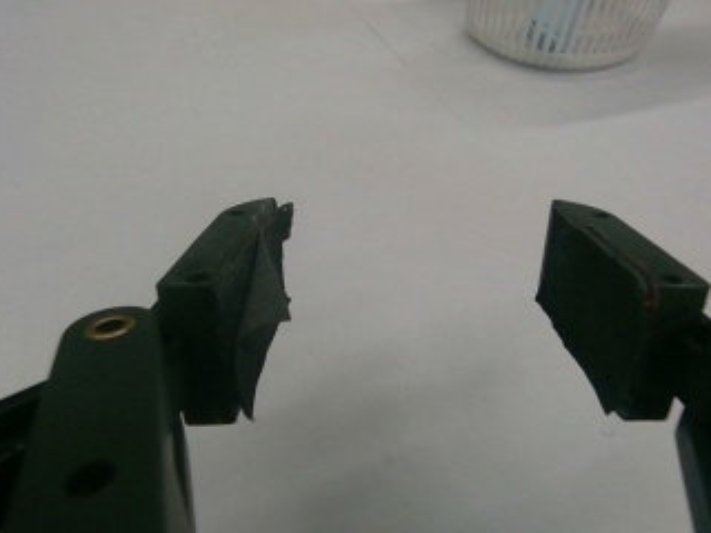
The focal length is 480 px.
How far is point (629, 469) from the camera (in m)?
0.14
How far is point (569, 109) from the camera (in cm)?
26.6
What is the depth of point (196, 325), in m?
0.08
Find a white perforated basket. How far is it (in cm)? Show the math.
Position in the image: (554, 34)
Opposite edges: (472, 34), (649, 34)
Span in pixels = 649 - 472 = 177 px
Actual span ≈ 10.9 cm
Distance = focal length × actual span / span in pixels = 480 × 10.9 / 177 = 29.6 cm
